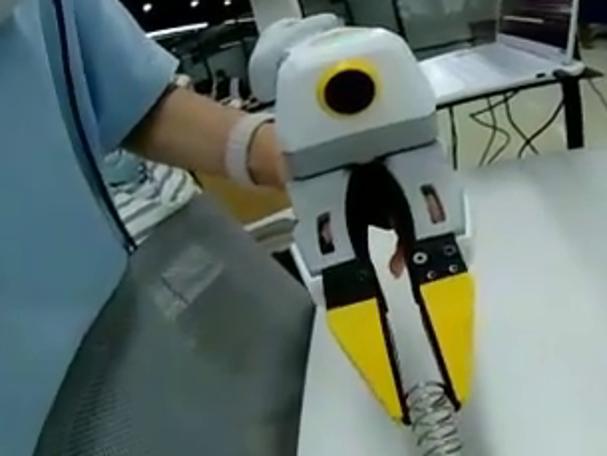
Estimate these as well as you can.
How far apart, point to point, are point column 464, row 6 and point column 188, row 427?
A. 6043 millimeters B. 3759 millimeters C. 9715 millimeters D. 2338 millimeters
A

How far apart, point to point, are point column 387, row 156 and point column 261, row 391?
A. 236 millimeters B. 405 millimeters C. 137 millimeters D. 698 millimeters
A

How far apart, point to point, are point column 337, row 333 and point column 534, row 72?
A. 264 millimeters B. 490 millimeters
B

Is it point column 337, row 333 or point column 387, row 156 that's farther from the camera?
A. point column 337, row 333 B. point column 387, row 156
B

Is point column 464, row 6 less than 10000 millimeters away from where the picture was taken?
A. No B. Yes
B

Compute the depth of point column 188, row 427 in camera coordinates.
A. 565 millimeters B. 141 millimeters C. 1130 millimeters D. 283 millimeters
D

Compare the depth of point column 534, row 72 and point column 261, row 391; which is closer to the camera?
A. point column 261, row 391 B. point column 534, row 72
A

